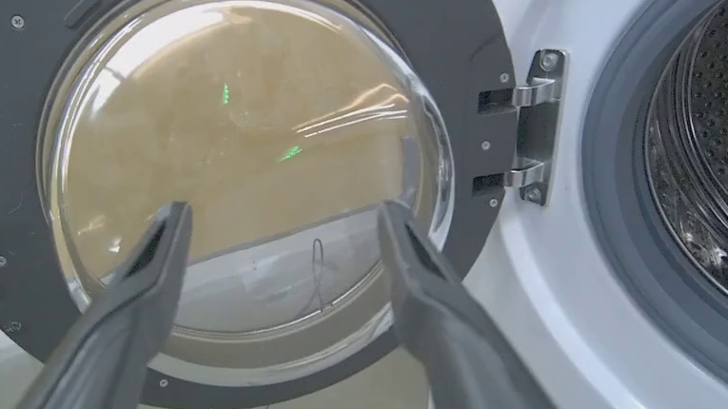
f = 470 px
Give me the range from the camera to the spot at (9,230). Maybe 30.3 cm.
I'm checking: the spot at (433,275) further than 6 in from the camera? no
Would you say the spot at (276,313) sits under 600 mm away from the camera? yes
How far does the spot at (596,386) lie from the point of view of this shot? Maybe 47.1 cm.
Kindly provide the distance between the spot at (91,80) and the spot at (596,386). Around 49.8 cm.
